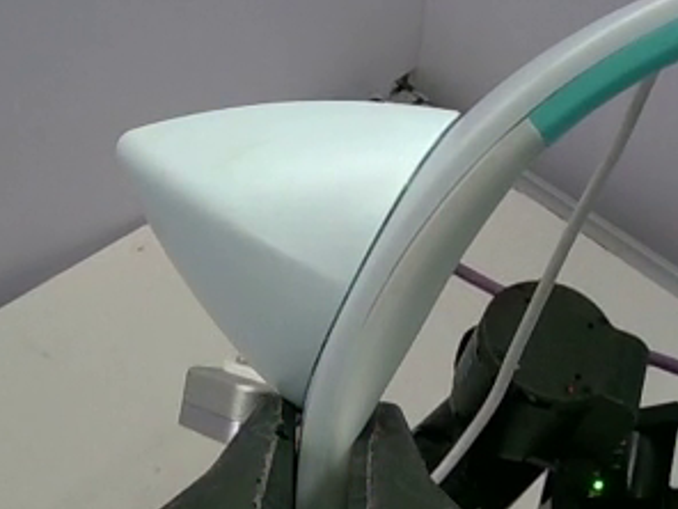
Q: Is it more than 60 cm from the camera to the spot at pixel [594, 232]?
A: Yes.
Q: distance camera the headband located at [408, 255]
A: 11.8 cm.
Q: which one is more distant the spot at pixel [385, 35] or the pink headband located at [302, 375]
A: I can't spot any pink headband.
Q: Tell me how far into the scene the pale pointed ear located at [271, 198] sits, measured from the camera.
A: 12.9 cm.
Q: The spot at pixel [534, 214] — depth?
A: 87.1 cm.
